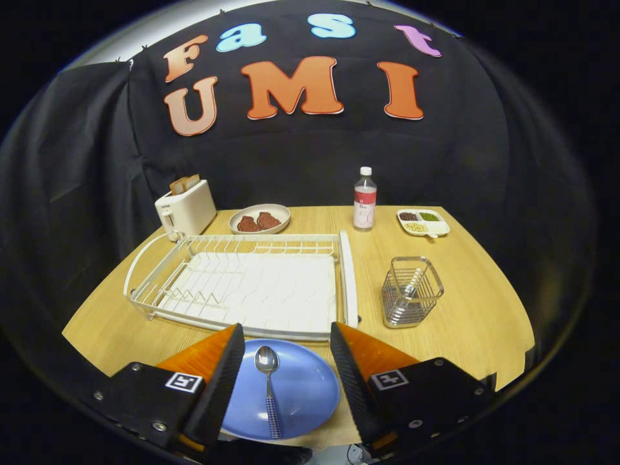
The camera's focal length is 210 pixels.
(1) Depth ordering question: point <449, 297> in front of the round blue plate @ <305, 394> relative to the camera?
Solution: No.
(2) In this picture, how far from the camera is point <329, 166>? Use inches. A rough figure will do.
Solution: 29in.
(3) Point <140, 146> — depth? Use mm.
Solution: 668mm.
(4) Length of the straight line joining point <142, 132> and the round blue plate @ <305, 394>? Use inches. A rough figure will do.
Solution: 46in.
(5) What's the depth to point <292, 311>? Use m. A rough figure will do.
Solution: 0.33m.
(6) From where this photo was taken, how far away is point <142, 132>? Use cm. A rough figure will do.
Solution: 63cm.
